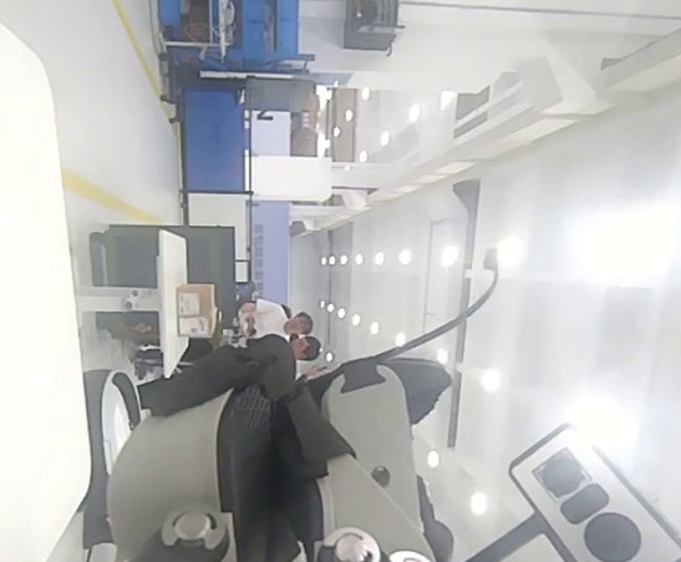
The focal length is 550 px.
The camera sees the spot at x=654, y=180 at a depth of 4.98 meters.
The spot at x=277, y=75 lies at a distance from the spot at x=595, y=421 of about 4.51 meters.
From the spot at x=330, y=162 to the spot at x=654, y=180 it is 3.34 meters.
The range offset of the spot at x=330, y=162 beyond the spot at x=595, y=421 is 2.12 meters.
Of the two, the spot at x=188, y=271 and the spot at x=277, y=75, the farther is the spot at x=277, y=75.
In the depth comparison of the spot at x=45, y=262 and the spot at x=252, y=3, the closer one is the spot at x=45, y=262.
